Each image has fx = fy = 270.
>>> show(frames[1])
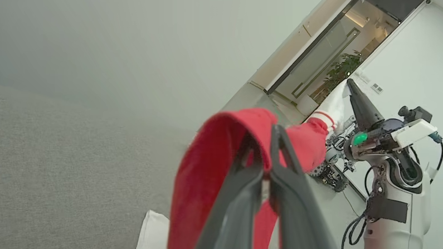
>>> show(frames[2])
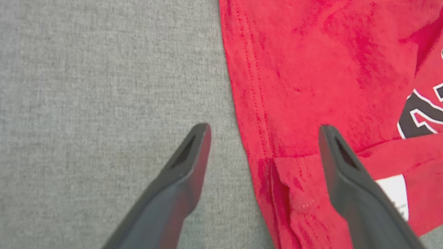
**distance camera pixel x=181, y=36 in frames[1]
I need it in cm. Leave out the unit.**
97.6

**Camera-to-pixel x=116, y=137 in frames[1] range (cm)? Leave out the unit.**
56.0

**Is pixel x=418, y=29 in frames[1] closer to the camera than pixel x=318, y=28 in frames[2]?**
no

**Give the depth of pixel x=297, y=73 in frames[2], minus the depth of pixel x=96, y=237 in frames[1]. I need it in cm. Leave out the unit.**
-20.7

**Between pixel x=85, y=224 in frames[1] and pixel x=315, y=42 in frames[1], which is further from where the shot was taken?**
pixel x=315, y=42 in frames[1]

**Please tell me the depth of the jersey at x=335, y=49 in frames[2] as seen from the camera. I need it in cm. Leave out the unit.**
18.7

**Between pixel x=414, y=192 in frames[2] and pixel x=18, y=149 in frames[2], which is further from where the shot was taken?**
pixel x=414, y=192 in frames[2]

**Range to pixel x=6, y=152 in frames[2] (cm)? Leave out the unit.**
13.8

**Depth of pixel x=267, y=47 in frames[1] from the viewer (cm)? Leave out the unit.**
124.5

